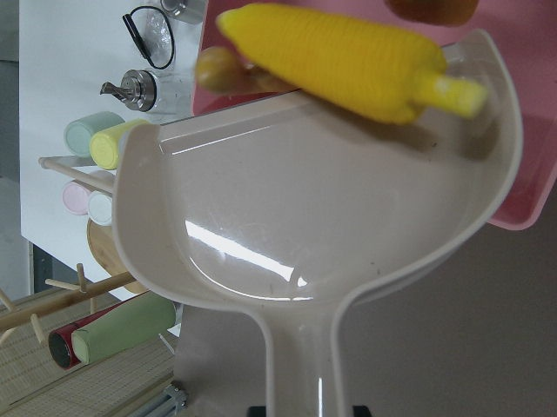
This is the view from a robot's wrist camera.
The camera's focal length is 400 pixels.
### What depth does the camera see the spot at (184, 380) at (cm)? Roughly is fine.
63

### How far is the spot at (134, 260) from me, looking through this camera (cm)? Roughly is fine.
20

### Now find how far the spot at (417, 360) is from the spot at (543, 257). (in cm) Roughly is fine.
17

### Which has the larger distance to the camera, the spot at (377, 116) or the spot at (543, 257)?
spot at (543, 257)

### Tell me how far into the scene the spot at (417, 360) sits, measured from the camera. (in cm) Roughly is fine.
43

### Next, the distance between the spot at (377, 116) and the spot at (184, 380). (in cm) Roughly is fine.
57

